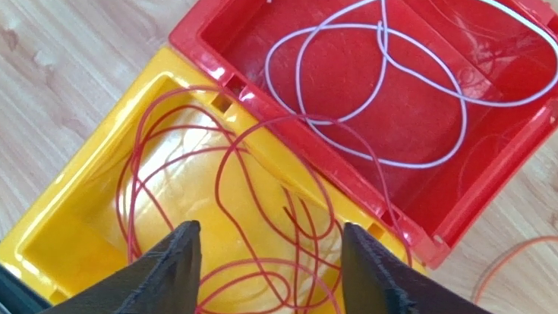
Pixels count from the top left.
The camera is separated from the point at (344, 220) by 221 millimetres.
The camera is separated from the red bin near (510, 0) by 218 millimetres.
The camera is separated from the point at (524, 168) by 304 millimetres.
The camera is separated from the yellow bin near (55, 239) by 229 millimetres.
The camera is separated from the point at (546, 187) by 306 millimetres.
